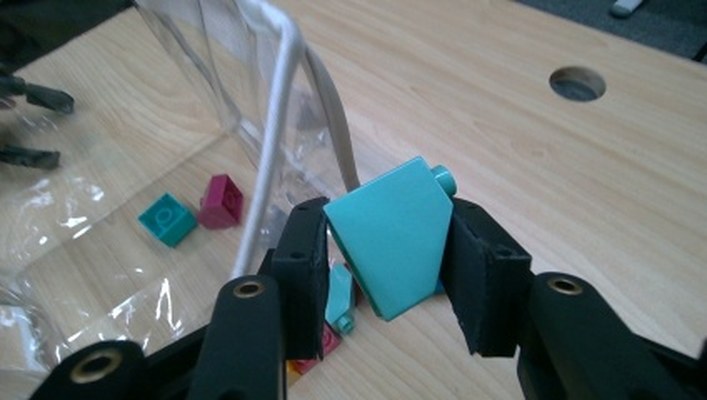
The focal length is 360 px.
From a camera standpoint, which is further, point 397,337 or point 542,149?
point 542,149

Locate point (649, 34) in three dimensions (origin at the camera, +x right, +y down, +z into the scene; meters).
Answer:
(1.039, -0.582, 1.261)

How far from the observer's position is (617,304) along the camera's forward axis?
240mm

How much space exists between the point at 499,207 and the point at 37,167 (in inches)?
17.02

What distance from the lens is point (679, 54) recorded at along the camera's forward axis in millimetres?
1198

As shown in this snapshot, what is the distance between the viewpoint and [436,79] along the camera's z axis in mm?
368

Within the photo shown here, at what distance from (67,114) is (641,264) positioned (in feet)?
1.86

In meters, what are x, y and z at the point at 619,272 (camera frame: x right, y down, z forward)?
(0.186, 0.050, 0.250)

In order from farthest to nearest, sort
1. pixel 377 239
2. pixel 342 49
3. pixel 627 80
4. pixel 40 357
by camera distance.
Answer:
pixel 342 49 → pixel 627 80 → pixel 40 357 → pixel 377 239

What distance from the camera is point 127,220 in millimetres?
323

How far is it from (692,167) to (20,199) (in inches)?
23.54

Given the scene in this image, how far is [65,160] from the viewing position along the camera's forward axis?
37.2 cm

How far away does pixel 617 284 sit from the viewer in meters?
0.25

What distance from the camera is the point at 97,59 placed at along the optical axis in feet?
1.51

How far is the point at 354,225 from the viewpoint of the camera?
8.9 cm

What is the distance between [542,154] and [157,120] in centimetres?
38.2

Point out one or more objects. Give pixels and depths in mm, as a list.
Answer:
- magenta brick [222,200]: 285 mm
- small teal brick [169,219]: 293 mm
- teal sloped brick [394,245]: 88 mm

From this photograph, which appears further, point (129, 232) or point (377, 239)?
point (129, 232)
